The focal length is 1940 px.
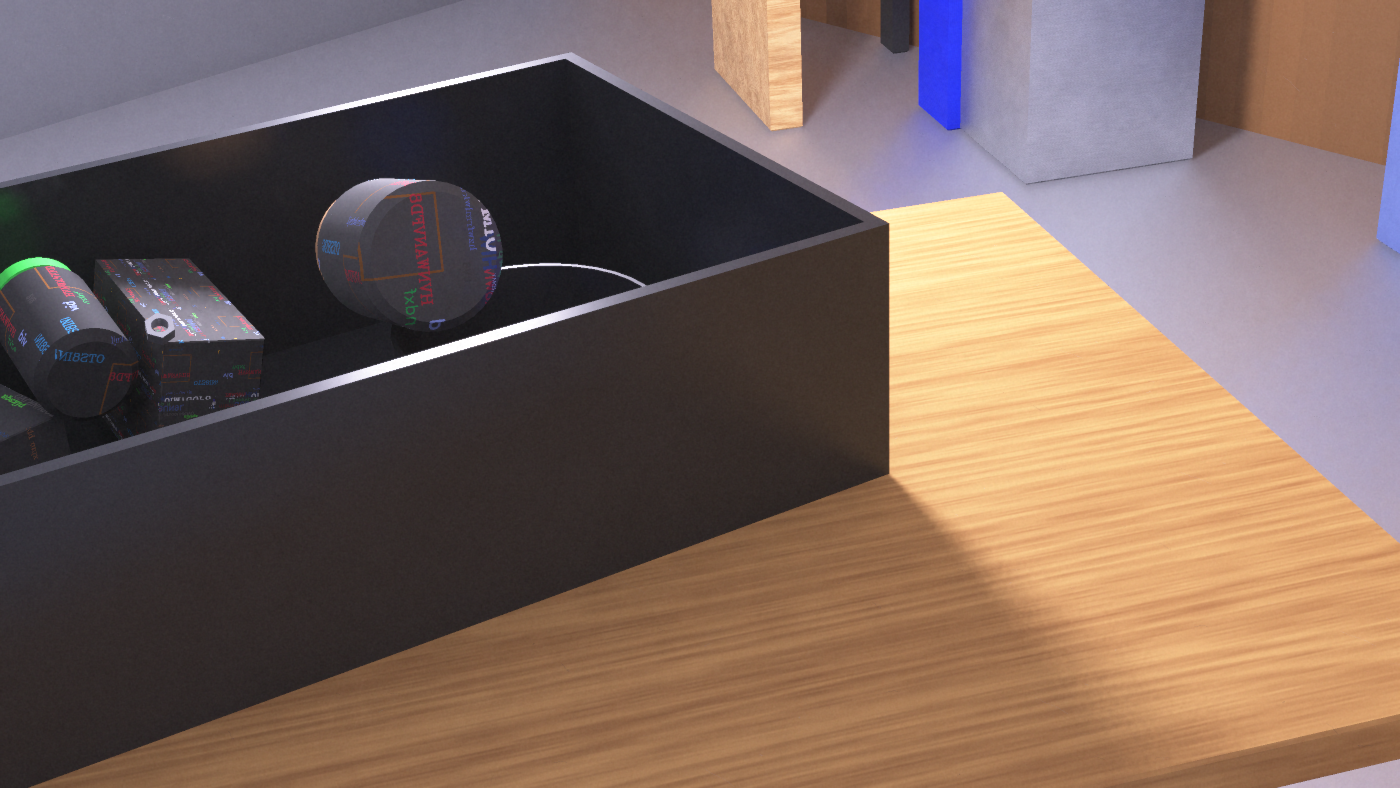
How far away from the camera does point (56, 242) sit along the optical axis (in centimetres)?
128.1

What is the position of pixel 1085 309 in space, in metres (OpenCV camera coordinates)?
(0.279, -0.061, 1.405)

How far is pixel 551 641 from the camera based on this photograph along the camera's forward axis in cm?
107.1

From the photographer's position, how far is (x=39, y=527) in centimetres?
92.8

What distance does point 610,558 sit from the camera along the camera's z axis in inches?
44.16

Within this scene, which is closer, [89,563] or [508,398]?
[89,563]

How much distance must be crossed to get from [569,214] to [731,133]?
2.085 metres

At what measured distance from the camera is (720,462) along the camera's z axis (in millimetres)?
1137

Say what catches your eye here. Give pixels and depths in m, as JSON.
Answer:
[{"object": "jar", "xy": [64, 341], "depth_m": 1.138}]

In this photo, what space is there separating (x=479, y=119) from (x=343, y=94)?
2.502 meters

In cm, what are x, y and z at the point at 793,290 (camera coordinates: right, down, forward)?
(5.4, -5.9, 111.5)

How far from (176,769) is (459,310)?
307 mm

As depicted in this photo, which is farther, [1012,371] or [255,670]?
[1012,371]

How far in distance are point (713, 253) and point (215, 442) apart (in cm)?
44.7

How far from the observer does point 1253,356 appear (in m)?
2.679

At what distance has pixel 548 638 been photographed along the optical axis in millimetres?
1074

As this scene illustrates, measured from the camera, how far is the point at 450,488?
41.09 inches

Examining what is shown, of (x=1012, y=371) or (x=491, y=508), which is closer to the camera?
(x=491, y=508)
